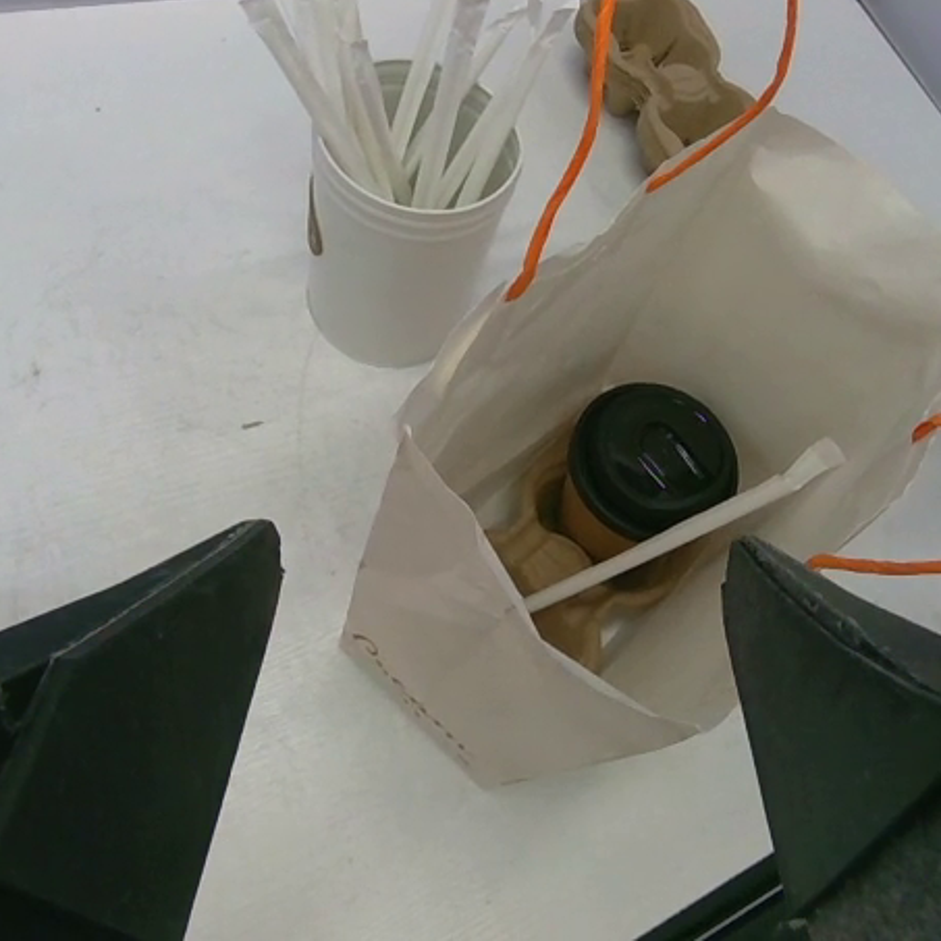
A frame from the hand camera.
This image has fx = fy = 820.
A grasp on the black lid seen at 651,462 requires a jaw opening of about 8 centimetres.
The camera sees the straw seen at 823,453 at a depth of 35 centimetres.
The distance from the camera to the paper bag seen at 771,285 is 36 centimetres.
